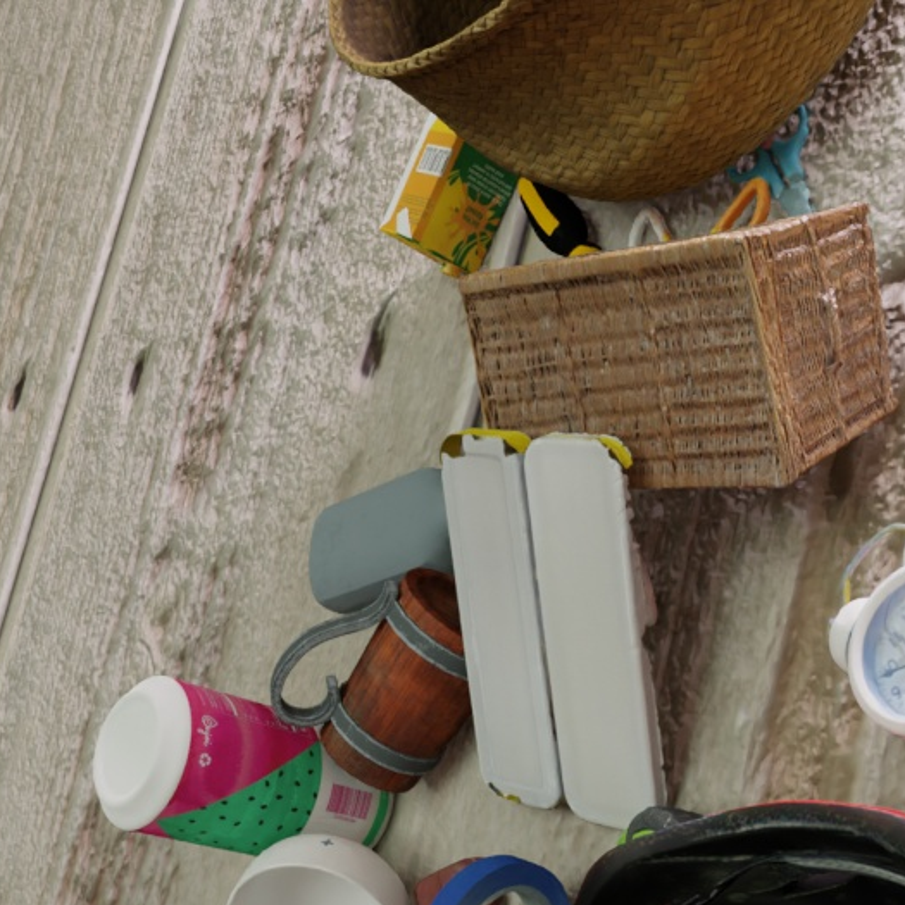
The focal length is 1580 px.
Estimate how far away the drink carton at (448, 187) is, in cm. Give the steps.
Edges: (476, 150), (425, 256)
Real size ≈ 7.7 cm
Apparent size = √((476 − 425)² + (256 − 150)²) = 118 px
Depth = focal length × real size / apparent size = 1580 × 7.7 / 118 = 103.1 cm
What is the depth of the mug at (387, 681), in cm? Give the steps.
Edges: (403, 573), (403, 792)
Real size ≈ 12.6 cm
Apparent size = 792 − 573 = 219 px
Depth = focal length × real size / apparent size = 1580 × 12.6 / 219 = 90.9 cm
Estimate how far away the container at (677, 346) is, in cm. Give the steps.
Edges: (482, 407), (886, 332)
Real size ≈ 20.5 cm
Apparent size = √((886 − 482)² + (407 − 332)²) = 411 px
Depth = focal length × real size / apparent size = 1580 × 20.5 / 411 = 78.8 cm
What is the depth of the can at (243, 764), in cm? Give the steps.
Edges: (94, 743), (394, 803)
Real size ≈ 18.0 cm
Apparent size = √((394 − 94)² + (803 − 743)²) = 306 px
Depth = focal length × real size / apparent size = 1580 × 18.0 / 306 = 92.9 cm
